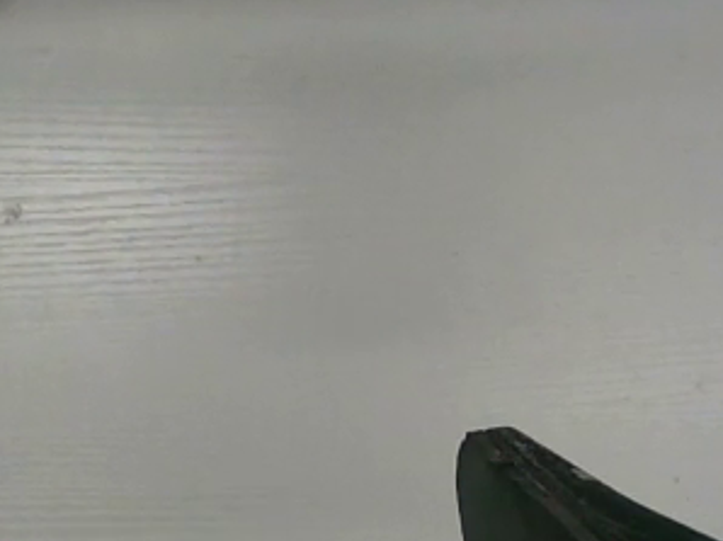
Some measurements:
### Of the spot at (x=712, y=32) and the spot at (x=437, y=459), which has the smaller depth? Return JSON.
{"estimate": "spot at (x=437, y=459)"}

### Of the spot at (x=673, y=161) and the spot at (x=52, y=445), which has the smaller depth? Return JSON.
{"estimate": "spot at (x=52, y=445)"}

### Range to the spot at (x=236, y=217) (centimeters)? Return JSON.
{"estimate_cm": 37.7}

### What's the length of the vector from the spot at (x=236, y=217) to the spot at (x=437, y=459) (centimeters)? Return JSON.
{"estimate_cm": 12.4}

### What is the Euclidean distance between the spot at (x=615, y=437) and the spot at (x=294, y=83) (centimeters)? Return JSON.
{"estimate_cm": 19.1}

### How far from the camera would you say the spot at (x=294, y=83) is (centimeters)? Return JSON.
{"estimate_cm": 39.2}

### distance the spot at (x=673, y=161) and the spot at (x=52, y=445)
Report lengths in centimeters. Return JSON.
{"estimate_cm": 27.7}

